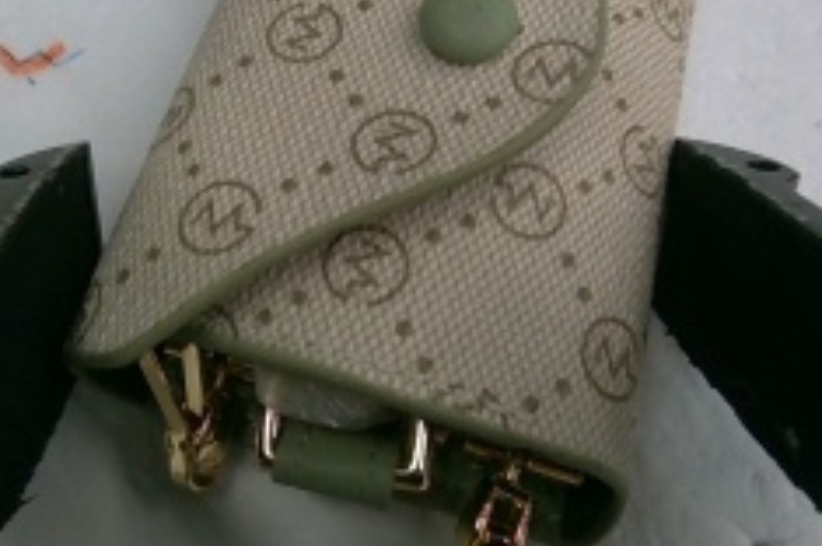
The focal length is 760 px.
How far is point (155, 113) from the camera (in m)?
0.112
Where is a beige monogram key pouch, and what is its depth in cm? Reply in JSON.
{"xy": [386, 232], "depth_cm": 7.4}
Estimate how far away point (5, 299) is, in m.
0.069
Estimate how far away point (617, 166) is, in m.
0.080
